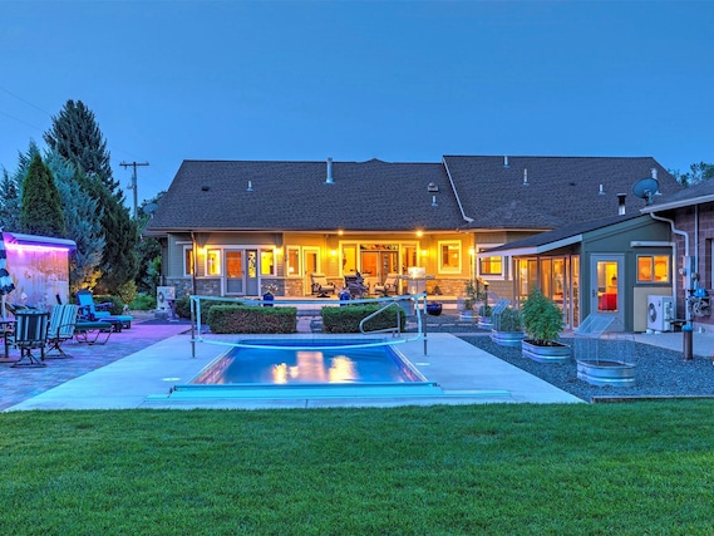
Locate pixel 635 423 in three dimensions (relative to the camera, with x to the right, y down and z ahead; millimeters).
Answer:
(2561, 1432, 5435)

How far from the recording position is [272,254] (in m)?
22.4

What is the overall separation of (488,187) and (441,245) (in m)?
3.54

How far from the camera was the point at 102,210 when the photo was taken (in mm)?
21153

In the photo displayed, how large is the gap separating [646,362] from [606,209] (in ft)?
51.3

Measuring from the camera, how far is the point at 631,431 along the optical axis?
519 cm

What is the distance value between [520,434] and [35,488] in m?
3.74

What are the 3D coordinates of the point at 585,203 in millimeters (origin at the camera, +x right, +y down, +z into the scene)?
(9246, -2593, 23889)

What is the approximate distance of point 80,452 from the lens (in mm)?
4561

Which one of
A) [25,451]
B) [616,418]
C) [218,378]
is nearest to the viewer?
[25,451]

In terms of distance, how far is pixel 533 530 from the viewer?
3.26 m

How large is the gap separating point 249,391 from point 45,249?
11370 millimetres

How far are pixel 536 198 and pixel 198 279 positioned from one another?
546 inches

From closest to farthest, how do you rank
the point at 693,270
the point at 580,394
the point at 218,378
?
the point at 580,394
the point at 218,378
the point at 693,270

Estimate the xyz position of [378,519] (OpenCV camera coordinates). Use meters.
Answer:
(0.12, 1.46, 3.40)

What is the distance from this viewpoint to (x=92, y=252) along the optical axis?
19861mm

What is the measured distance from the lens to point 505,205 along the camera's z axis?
2339cm

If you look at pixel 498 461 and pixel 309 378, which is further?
pixel 309 378

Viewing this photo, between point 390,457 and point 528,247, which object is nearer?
point 390,457

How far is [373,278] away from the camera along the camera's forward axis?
24.2 metres

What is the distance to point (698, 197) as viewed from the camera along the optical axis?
12.5m

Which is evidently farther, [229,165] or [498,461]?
[229,165]

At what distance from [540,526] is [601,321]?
5.40m
